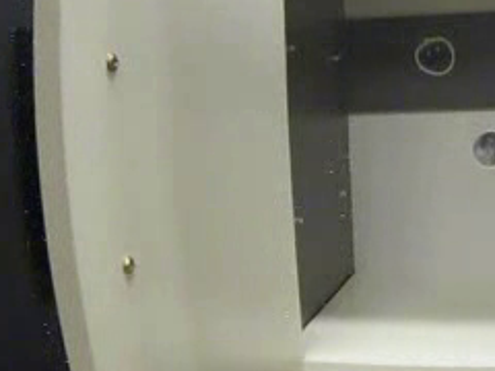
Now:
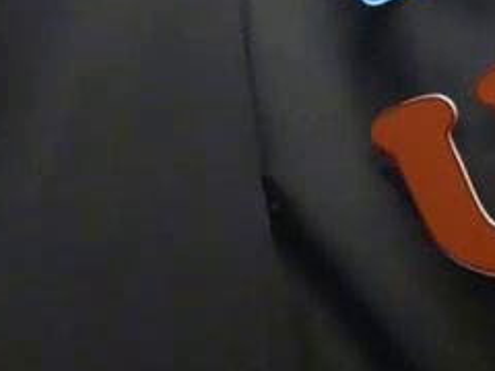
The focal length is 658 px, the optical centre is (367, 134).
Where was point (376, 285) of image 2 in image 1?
hidden
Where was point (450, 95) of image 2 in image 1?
hidden
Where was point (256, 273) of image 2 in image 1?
hidden
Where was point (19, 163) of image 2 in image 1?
out of view
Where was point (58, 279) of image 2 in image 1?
out of view
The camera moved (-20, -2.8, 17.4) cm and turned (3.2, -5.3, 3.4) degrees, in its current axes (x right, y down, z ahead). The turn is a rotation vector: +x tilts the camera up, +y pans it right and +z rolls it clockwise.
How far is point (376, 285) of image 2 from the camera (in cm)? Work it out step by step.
Match in image 1: hidden, so can't triangulate
Depth by eye ≈ 102.8 cm
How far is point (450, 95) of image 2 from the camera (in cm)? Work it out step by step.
Match in image 1: hidden, so can't triangulate
Depth by eye ≈ 97.2 cm
